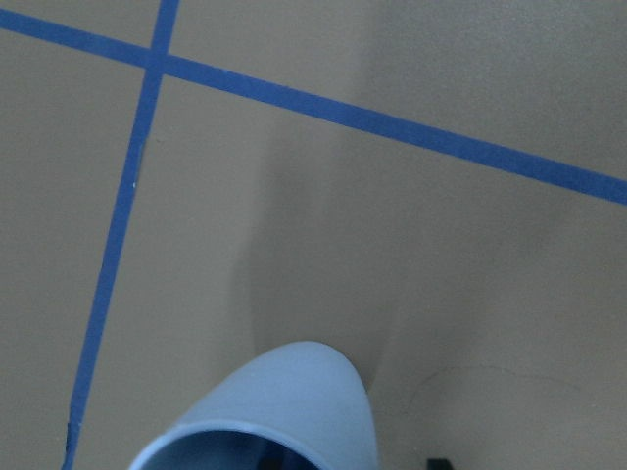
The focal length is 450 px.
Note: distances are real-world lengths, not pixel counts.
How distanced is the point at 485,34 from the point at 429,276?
0.111 metres

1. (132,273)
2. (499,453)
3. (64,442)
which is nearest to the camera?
(499,453)

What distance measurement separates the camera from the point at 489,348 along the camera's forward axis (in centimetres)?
21.3

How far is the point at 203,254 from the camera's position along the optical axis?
235 mm

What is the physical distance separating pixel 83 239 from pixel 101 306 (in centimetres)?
3.8

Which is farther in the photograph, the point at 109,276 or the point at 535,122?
the point at 109,276

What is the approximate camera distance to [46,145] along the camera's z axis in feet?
0.805

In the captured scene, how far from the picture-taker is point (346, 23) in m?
0.209

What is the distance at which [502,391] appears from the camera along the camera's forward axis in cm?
21.5

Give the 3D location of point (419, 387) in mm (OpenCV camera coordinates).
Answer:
(52, 76, 222)

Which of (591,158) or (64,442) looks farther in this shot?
(64,442)

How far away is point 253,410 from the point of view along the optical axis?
0.454ft

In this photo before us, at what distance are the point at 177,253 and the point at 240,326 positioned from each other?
51 millimetres

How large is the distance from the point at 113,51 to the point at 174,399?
0.614ft

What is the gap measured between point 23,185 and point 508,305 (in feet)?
0.862

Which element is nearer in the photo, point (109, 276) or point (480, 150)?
point (480, 150)

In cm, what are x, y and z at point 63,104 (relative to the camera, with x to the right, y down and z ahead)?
(-13.4, -6.9, 24.1)

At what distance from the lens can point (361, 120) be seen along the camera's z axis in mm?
212

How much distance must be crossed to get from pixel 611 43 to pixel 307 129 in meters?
0.136

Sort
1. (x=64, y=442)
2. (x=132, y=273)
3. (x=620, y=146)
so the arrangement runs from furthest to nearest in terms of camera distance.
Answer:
(x=64, y=442), (x=132, y=273), (x=620, y=146)

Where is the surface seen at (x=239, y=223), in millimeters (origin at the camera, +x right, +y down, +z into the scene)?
(-38, -5, 229)

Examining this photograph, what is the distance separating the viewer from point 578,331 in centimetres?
20.5

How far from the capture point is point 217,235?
0.762 feet
